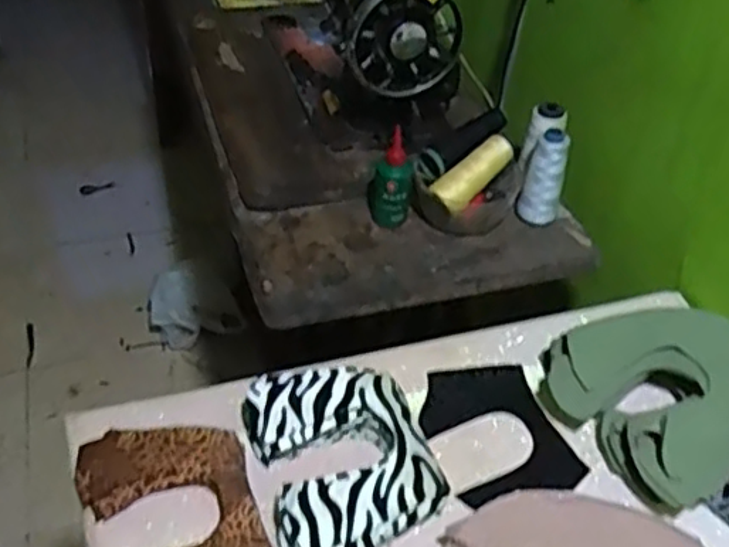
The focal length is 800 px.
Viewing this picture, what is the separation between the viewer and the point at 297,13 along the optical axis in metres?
1.21

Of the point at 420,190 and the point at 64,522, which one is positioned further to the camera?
the point at 64,522

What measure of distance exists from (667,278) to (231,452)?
0.51m

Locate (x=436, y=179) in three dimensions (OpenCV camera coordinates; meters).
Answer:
(0.080, -0.106, 0.895)

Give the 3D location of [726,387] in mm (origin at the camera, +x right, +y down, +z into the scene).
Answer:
(306, 96, 680)

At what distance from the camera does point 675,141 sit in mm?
832

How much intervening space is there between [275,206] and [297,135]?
0.12 m

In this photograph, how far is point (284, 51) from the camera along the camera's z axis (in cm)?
113.3

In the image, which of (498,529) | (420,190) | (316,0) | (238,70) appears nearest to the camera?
(498,529)

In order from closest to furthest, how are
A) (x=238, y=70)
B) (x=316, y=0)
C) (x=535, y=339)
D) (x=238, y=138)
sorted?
(x=535, y=339) → (x=238, y=138) → (x=238, y=70) → (x=316, y=0)

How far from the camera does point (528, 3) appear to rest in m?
0.99

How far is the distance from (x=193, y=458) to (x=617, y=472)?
1.147 feet

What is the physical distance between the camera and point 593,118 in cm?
94.7

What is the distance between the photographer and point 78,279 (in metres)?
1.84

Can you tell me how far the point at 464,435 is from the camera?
2.302 feet

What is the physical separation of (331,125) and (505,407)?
452mm

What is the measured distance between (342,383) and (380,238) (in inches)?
10.64

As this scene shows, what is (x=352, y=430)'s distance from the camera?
686 mm

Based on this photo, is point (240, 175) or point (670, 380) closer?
point (670, 380)

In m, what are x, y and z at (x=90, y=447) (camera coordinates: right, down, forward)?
(-0.224, 0.142, 0.653)

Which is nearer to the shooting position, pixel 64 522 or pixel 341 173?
pixel 341 173

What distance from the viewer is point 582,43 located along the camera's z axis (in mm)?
933

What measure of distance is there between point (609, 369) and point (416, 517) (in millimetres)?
226
